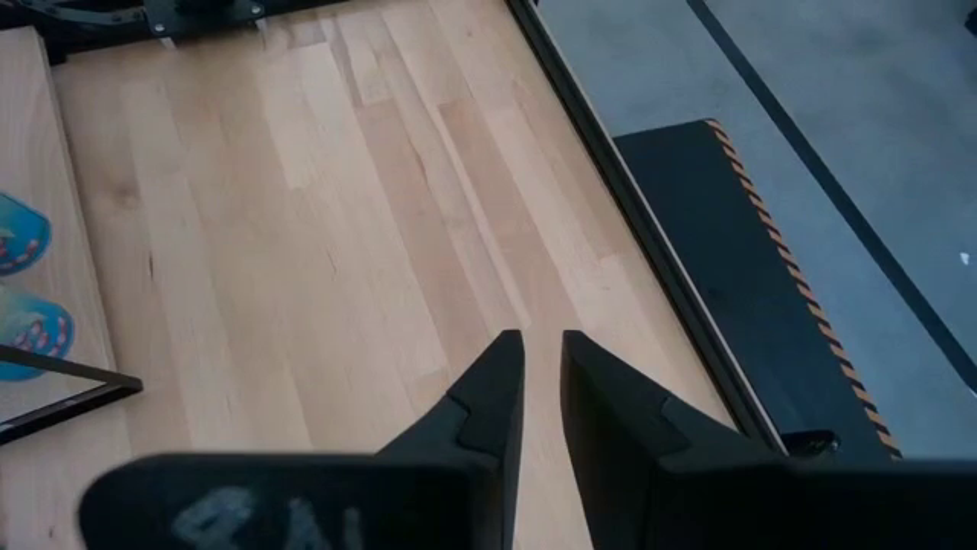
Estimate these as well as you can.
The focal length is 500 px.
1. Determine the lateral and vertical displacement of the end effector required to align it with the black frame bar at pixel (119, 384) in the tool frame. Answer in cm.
32.0 centimetres left and 17.7 centimetres down
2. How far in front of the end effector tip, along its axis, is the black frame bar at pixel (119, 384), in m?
0.255 metres
